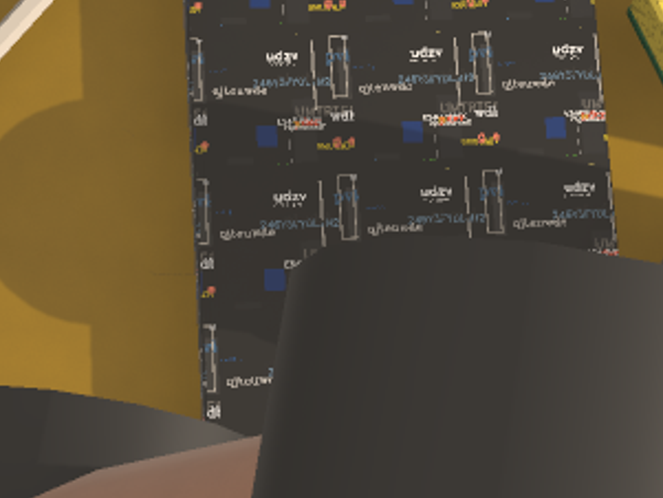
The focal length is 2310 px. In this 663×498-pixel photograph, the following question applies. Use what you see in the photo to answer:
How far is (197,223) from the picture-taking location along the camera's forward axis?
2.796 ft

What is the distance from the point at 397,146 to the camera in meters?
0.87

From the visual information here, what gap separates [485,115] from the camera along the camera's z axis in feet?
2.86

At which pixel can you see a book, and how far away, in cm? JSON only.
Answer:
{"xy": [379, 87], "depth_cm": 87.1}

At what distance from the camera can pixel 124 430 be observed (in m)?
0.63

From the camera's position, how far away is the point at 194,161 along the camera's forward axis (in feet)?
2.81

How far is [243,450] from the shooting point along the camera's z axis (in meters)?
0.52

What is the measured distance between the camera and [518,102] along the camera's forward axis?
34.43 inches
